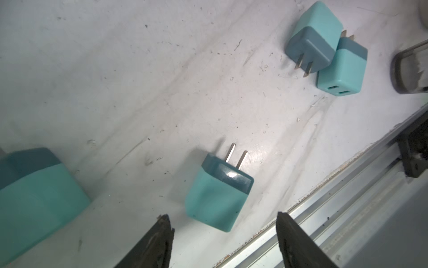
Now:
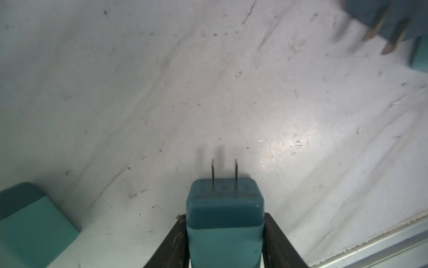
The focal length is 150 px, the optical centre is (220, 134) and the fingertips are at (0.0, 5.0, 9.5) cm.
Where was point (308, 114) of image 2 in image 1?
[271, 107]
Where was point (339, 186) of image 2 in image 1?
[291, 155]
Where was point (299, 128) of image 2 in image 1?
[267, 116]
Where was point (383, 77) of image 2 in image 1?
[305, 90]
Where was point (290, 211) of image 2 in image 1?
[264, 173]
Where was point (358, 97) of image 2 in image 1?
[295, 100]
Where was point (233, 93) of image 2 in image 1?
[228, 90]
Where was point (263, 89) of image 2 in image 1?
[246, 90]
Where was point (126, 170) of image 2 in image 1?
[146, 140]
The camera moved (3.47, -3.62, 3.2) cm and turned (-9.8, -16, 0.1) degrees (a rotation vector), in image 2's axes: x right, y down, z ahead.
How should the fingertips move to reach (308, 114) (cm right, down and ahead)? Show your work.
Same point in image 1: (271, 107)
Lens distortion: small
With the camera's turn undone = (271, 107) rotated by (9.8, 16, -0.1) degrees = (329, 72)
Parallax in y = 72 - 114 = -42 px
Pixels from centre = 72 - 134 = -62 px
Depth = (focal length * move down - pixels from centre * move ahead) / parallax = (150 * (-3.62) - (-62) * 3.2) / (-42) = (-543 - (-198.4)) / (-42) = -344.6 / (-42) = 8.2 cm
Right of the camera = (x - centre x) * depth / focal length = (308 - 220) * 8.2 / 150 = 4.8 cm
Down from the camera = (y - centre y) * depth / focal length = (114 - 134) * 8.2 / 150 = -1.1 cm
From the fingertips = (right, down, depth) - fingertips = (4.8, -1.1, 8.2) - (0.0, 5.0, 9.5) = (4.8, -6.1, -1.3) cm
Between the fingers? no
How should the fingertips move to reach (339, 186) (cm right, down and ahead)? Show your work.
Same point in image 1: (291, 155)
Lens distortion: small
With the camera's turn undone = (291, 155) rotated by (9.8, 16, -0.1) degrees = (351, 130)
Parallax in y = 130 - 186 = -56 px
Pixels from centre = 130 - 134 = -4 px
Depth = (focal length * move down - pixels from centre * move ahead) / parallax = (150 * (-3.62) - (-4) * 3.2) / (-56) = (-543 - (-12.8)) / (-56) = -530.2 / (-56) = 9.5 cm
Right of the camera ≈ 7.5 cm
Down from the camera ≈ 3.1 cm
From the fingertips = (right, down, depth) - fingertips = (7.5, 3.1, 9.5) - (0.0, 5.0, 9.5) = (7.5, -1.9, 0.0) cm
Between the fingers? no
